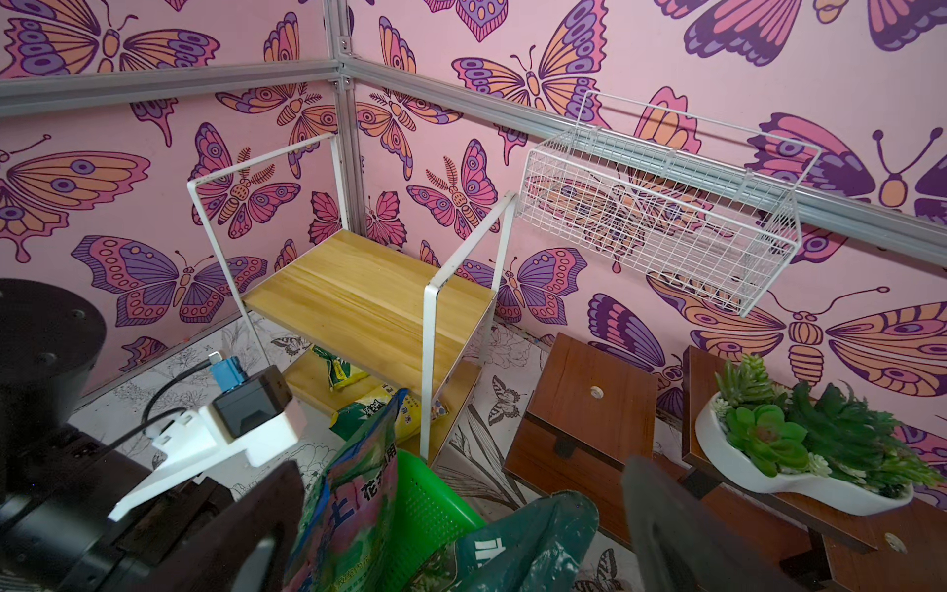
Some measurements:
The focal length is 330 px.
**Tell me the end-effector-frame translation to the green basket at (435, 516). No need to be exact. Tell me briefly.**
It's 39 millimetres left, 331 millimetres down and 189 millimetres forward.

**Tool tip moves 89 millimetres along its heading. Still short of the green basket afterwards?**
yes

